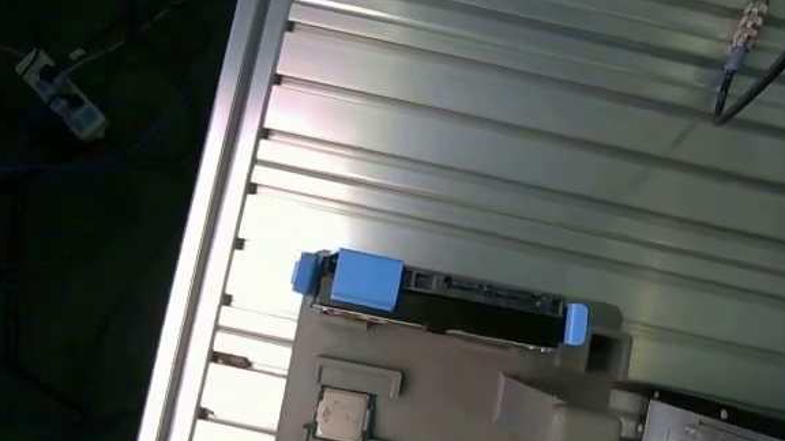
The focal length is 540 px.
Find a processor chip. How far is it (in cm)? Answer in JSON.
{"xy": [344, 410], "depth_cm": 35.5}
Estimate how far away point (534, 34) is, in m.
0.383
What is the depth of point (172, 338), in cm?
36.8
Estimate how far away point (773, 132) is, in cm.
38.2
